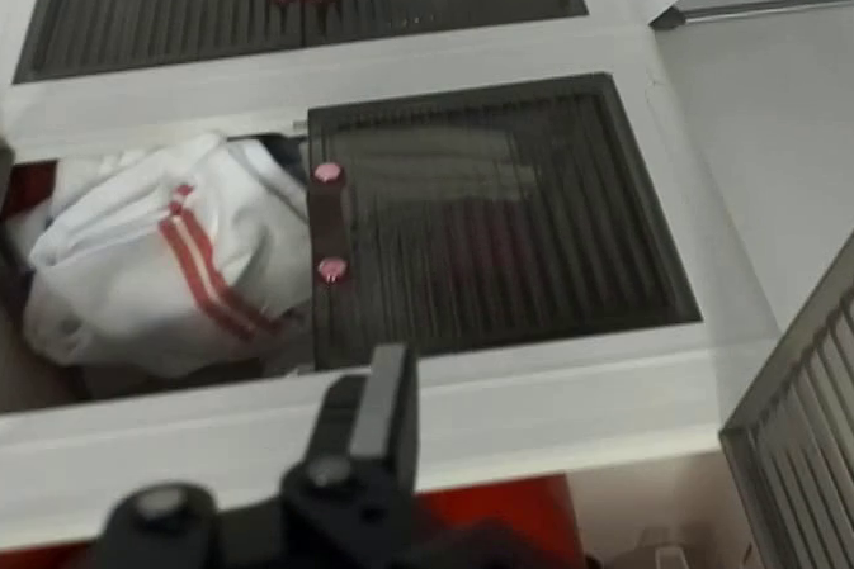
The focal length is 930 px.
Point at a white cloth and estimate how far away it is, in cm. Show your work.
Position in the image: (173, 246)
Edges: (167, 147), (167, 377)
Span in pixels = 377 - 147 = 230 px
Real span ≈ 15.8 cm
Depth = focal length · real span / span in pixels = 930 · 15.8 / 230 = 63.9 cm
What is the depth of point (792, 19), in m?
1.17
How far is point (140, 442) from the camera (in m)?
0.44
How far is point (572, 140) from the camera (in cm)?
58.4
